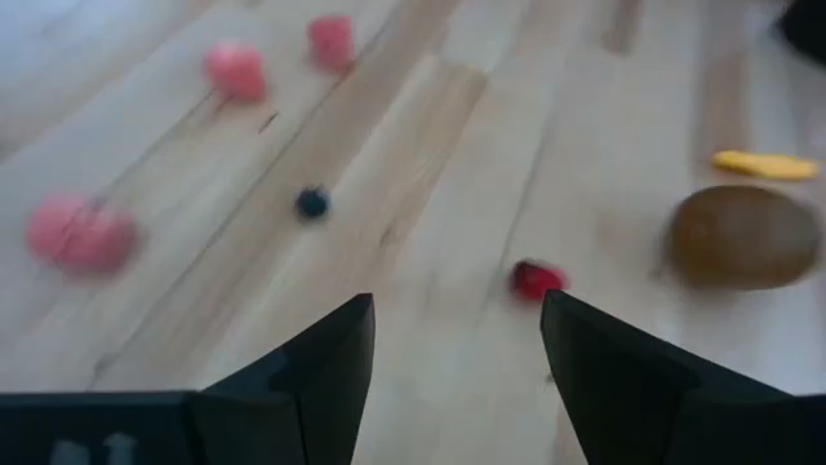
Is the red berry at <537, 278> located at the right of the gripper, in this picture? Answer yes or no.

Yes.

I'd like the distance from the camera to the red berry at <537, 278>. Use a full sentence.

The red berry at <537, 278> appears at a camera distance of 182 mm.

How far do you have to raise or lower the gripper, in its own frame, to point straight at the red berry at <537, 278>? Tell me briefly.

Shift 24 mm down.

